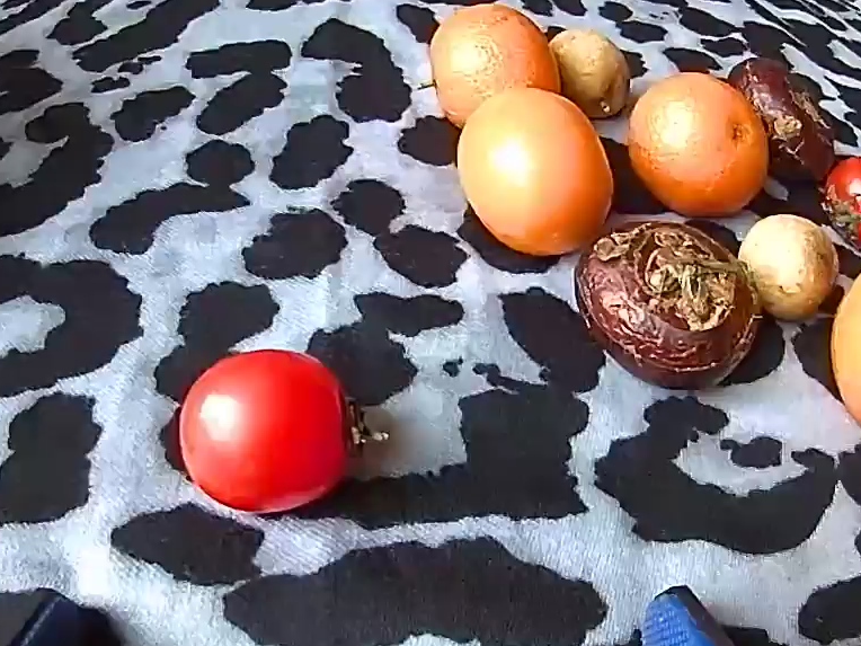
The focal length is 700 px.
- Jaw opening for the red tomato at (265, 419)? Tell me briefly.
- For the red tomato at (265, 419), the width is 2.9cm.
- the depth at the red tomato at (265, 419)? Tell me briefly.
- The estimated depth of the red tomato at (265, 419) from the camera is 11.0cm.
